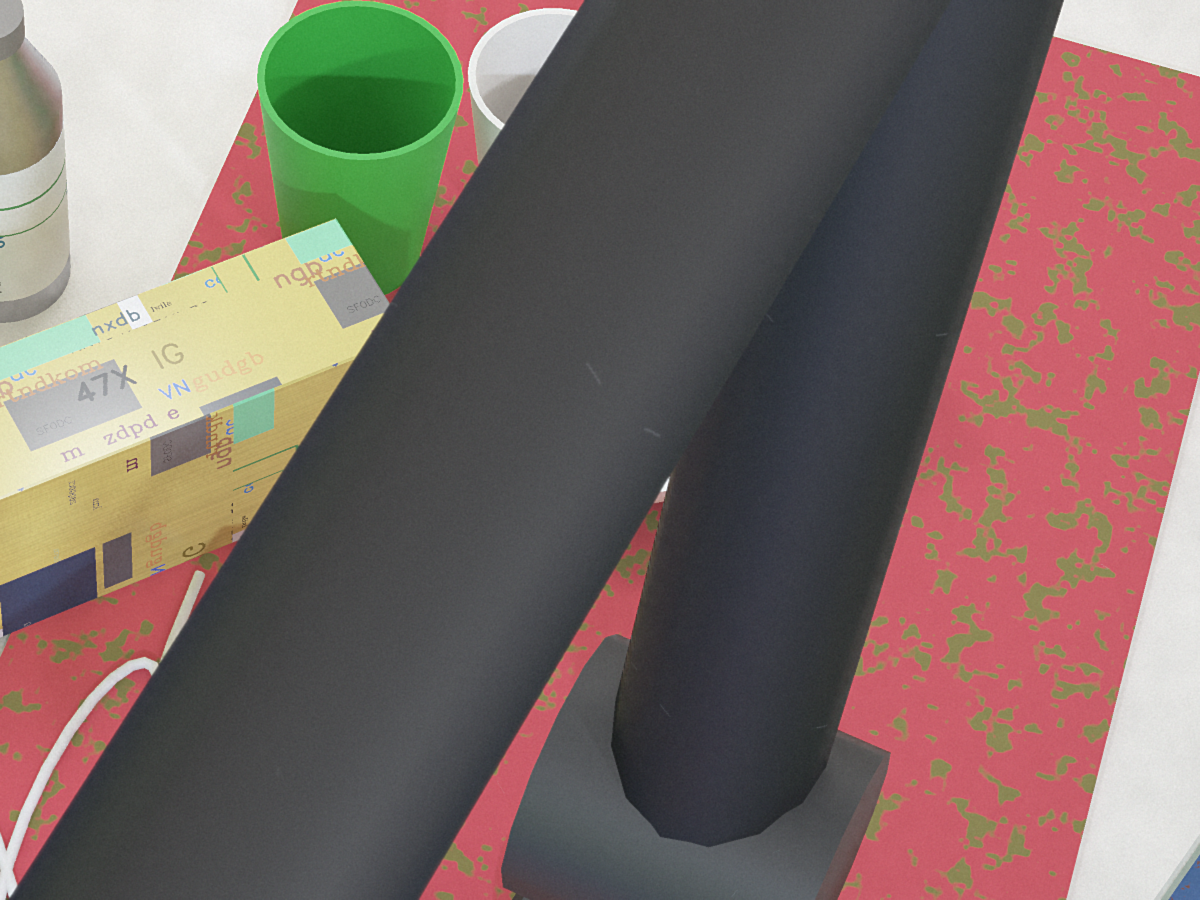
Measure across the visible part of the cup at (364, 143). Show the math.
Real size ~ 7.5 cm
Edges: (262, 116), (443, 164)
Apparent size = sqrt((443 - 262)**2 + (164 - 116)**2) = 187 px
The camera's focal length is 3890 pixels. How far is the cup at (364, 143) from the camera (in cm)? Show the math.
Depth = focal length * real size / apparent size = 3890 * 7.5 / 187 = 156.0 cm
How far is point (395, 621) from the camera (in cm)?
79.0
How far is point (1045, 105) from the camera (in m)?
1.701
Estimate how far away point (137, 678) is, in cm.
150.1
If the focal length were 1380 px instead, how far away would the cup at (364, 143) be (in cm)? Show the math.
Depth = focal length * real size / apparent size = 1380 * 7.5 / 187 = 55.3 cm
